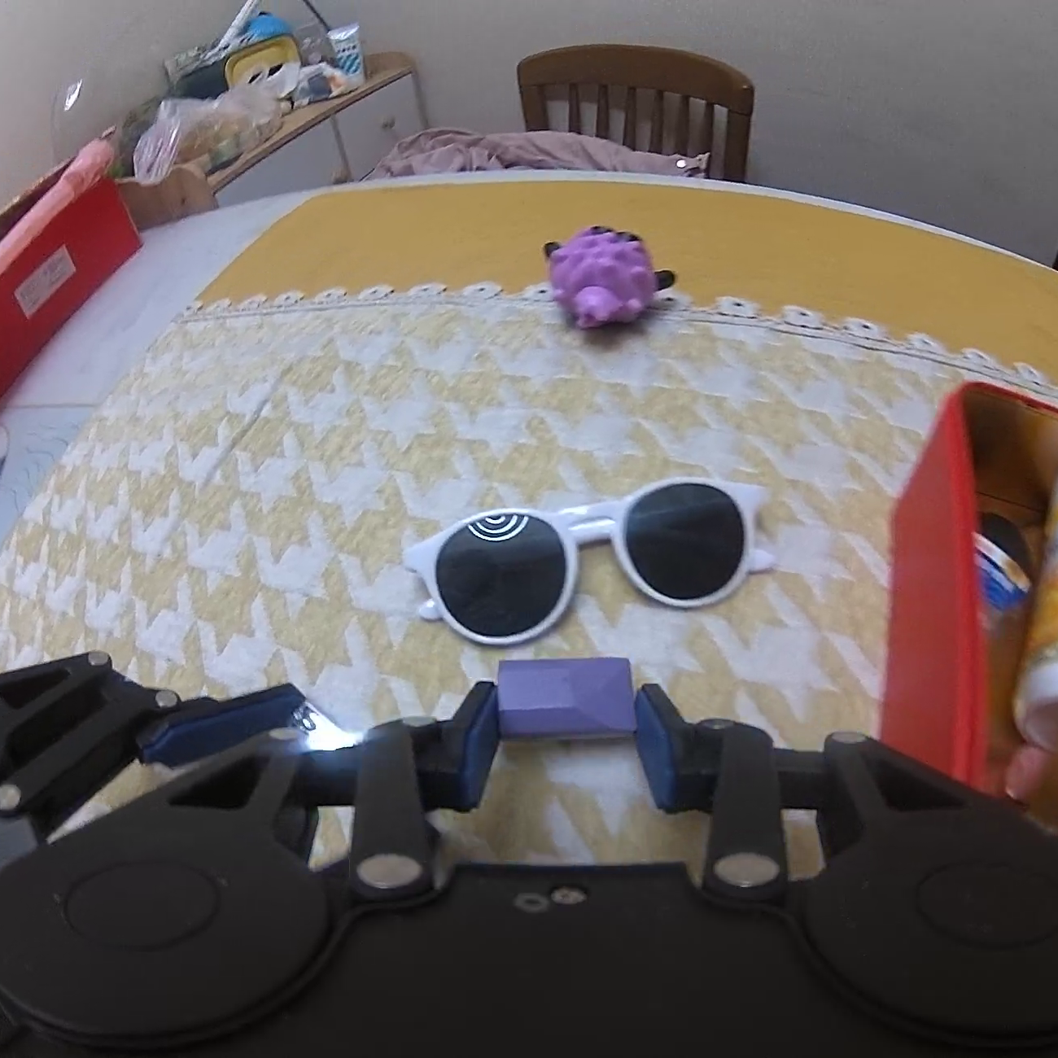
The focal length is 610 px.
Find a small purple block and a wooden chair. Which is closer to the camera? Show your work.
Small purple block: at (566, 697), depth ≈ 14.0 cm
Wooden chair: at (636, 107), depth ≈ 82.0 cm
Compare the depths: 14.0 < 82.0
Answer: small purple block
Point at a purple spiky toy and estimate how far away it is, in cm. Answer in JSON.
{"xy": [601, 287], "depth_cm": 25.9}
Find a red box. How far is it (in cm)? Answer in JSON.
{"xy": [933, 602], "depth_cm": 14.8}
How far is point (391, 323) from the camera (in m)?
0.303
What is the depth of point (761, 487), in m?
0.205
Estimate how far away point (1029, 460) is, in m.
0.180
